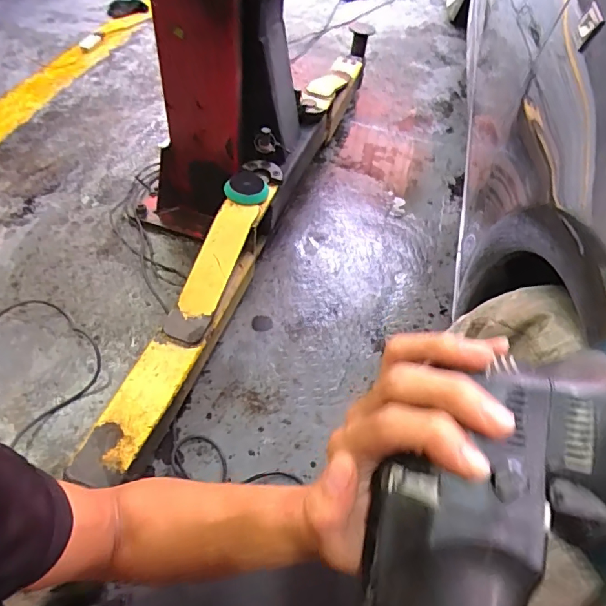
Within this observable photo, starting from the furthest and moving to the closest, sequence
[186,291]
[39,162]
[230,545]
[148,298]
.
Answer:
[39,162] → [148,298] → [186,291] → [230,545]

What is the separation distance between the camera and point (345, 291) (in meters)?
1.218

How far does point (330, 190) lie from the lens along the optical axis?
145.1 cm

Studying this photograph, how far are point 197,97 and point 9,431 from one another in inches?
32.46

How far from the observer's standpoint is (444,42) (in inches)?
88.46

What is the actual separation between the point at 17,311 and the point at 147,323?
291 millimetres

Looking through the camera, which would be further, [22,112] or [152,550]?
[22,112]

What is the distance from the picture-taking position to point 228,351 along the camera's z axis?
104.9cm

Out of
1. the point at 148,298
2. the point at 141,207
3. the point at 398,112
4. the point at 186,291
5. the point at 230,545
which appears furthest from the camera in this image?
the point at 398,112

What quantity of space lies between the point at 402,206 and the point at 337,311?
0.468 metres

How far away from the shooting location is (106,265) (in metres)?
1.166

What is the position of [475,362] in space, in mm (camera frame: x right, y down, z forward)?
(81, 28, 214)

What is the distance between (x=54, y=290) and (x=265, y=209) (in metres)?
0.548

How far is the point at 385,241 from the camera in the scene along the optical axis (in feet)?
4.391

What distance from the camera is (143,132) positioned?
1500mm

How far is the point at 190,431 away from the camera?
93.7cm

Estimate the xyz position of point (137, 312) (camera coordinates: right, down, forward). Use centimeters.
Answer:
(-39.6, 2.2, 109.6)

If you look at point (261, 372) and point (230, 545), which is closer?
point (230, 545)

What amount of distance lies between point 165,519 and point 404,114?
70.44 inches

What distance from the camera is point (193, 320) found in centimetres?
93.0

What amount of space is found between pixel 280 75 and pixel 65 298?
0.732 m

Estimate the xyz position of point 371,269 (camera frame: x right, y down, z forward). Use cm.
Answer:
(19.4, -9.6, 128.8)

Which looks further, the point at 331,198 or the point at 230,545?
the point at 331,198
